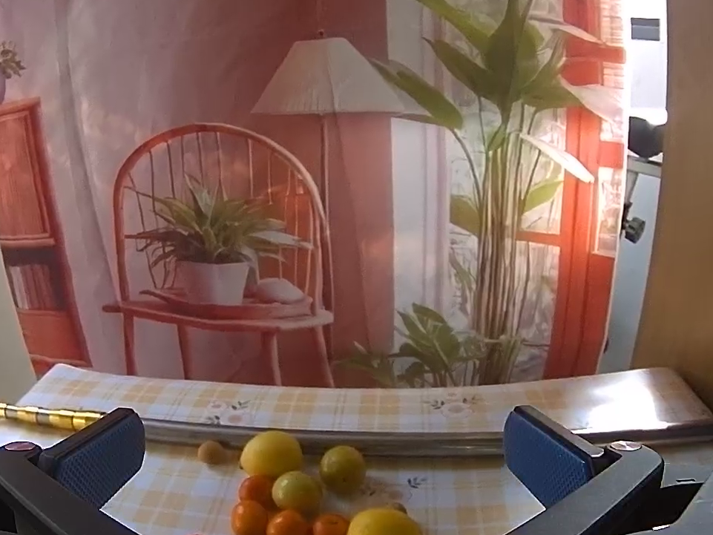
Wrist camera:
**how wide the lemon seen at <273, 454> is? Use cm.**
roughly 6.0 cm

